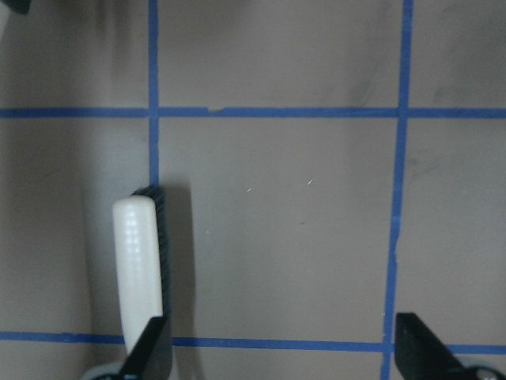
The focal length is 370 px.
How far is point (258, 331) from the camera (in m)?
0.389
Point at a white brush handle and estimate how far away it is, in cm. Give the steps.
Position in the image: (134, 214)
Edges: (117, 275), (160, 272)
Span in pixels = √((160 - 117)² + (275 - 272)²) = 43 px
True span ≈ 3.9 cm
Depth = focal length × true span / span in pixels = 370 × 3.9 / 43 = 33.6 cm
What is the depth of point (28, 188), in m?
0.382
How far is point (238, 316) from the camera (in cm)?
38.8
